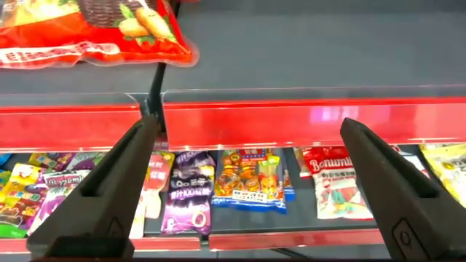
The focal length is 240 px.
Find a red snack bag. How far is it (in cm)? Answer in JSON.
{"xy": [59, 32], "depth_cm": 19.0}
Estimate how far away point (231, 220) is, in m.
0.473
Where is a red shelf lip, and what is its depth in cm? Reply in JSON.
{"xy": [346, 236], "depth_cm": 47.8}
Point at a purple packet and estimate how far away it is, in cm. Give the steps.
Position in the image: (186, 214)
Edge pixels: (185, 230), (190, 167)
Size in the image = sqrt((190 - 185)^2 + (230 - 167)^2) = 63 px
Actual size: about 13.2 cm
Depth = focal length * actual size / size in the image = 240 * 13.2 / 63 = 50.3 cm
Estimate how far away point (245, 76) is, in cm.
18.1
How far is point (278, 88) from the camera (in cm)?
17.3
